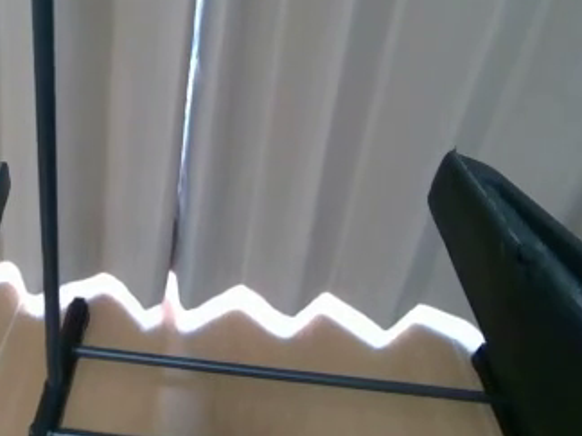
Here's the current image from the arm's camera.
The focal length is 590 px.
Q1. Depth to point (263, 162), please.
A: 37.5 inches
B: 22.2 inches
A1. A

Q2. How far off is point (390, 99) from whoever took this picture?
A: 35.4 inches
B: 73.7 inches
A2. A

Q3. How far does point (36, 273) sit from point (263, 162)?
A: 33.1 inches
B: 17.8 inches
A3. B

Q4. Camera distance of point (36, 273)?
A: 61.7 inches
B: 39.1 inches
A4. B

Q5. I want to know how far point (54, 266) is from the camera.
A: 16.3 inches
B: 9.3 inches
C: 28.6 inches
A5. C

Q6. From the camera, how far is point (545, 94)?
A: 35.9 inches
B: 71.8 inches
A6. A

